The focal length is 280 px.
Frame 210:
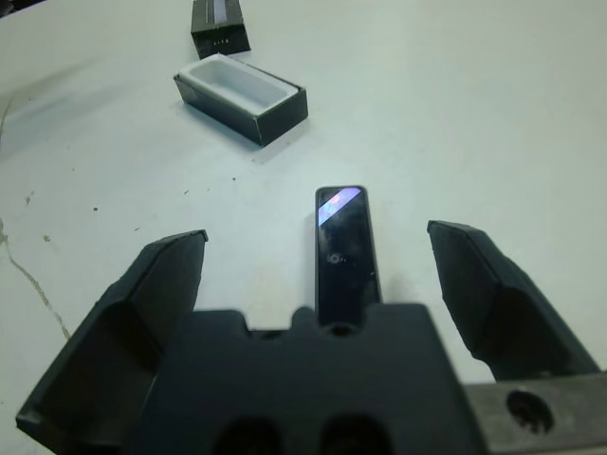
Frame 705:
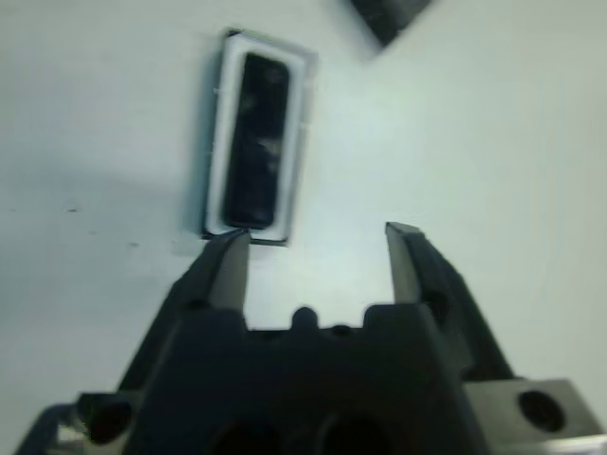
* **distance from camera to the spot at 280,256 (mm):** 187
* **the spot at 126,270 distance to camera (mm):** 155
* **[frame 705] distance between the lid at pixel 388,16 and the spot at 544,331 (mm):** 339
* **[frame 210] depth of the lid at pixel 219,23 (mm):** 279
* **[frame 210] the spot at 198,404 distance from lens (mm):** 45
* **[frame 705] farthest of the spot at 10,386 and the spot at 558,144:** spot at 558,144
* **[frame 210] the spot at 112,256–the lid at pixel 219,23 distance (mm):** 260
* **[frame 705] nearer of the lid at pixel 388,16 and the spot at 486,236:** lid at pixel 388,16
